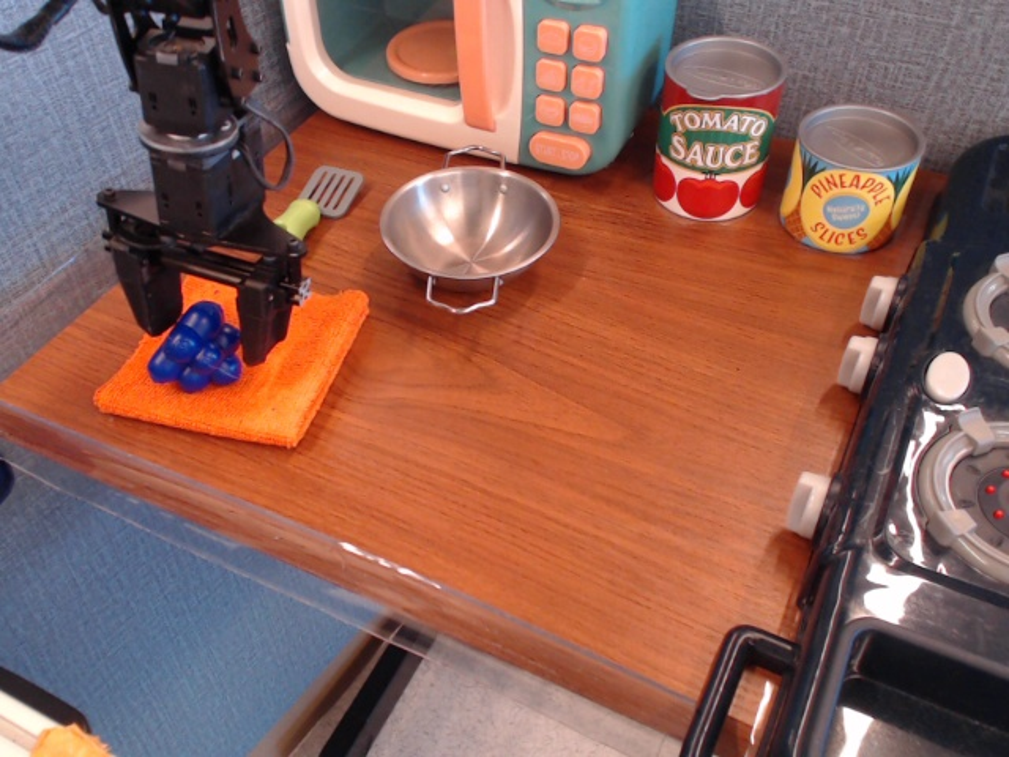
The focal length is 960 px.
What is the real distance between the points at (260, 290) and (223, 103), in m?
0.080
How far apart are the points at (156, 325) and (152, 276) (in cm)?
2.5
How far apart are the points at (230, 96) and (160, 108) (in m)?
0.028
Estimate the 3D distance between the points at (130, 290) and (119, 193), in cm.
4.5
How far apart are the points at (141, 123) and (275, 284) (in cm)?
8.5
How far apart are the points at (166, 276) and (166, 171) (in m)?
0.075
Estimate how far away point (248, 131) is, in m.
0.419
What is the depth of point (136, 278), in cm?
44.2
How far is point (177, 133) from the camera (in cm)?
39.1
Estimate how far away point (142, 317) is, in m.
0.458
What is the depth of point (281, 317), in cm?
45.9
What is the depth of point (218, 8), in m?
0.357
